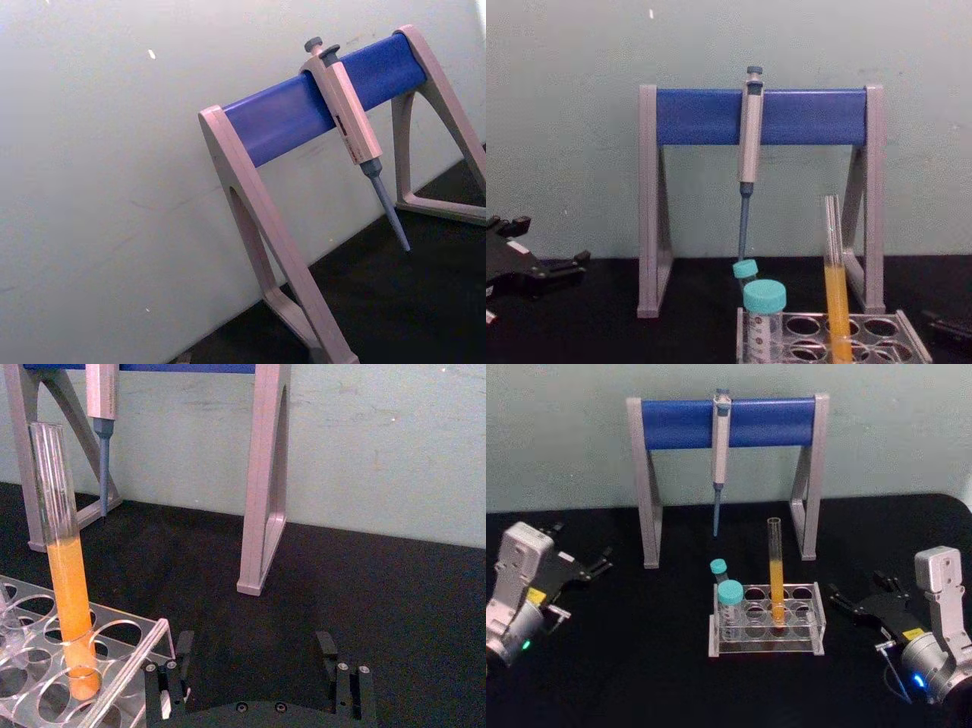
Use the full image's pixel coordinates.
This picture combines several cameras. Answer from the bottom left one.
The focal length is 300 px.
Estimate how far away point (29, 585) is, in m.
0.22
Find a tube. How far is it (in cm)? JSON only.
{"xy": [67, 584], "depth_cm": 18.2}
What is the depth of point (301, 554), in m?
0.38
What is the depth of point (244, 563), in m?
0.31
